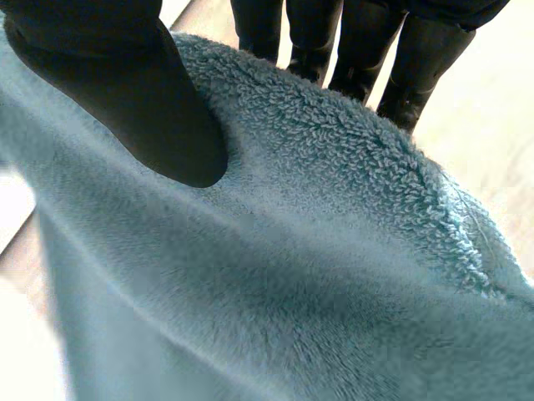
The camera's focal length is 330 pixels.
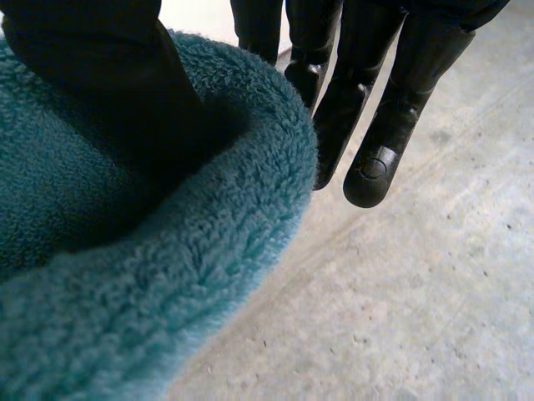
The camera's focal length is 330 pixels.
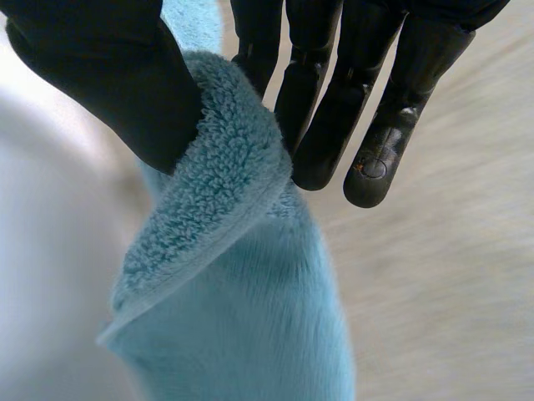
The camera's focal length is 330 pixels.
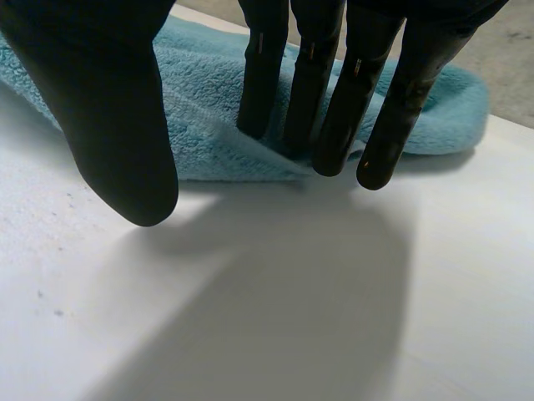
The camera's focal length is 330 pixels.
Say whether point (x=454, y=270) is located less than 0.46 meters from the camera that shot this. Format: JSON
{"answer": true}
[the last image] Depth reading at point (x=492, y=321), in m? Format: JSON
{"answer_m": 0.19}
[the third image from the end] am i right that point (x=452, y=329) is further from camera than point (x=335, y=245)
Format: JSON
{"answer": false}
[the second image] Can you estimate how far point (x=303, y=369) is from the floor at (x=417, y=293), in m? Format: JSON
{"answer_m": 0.26}
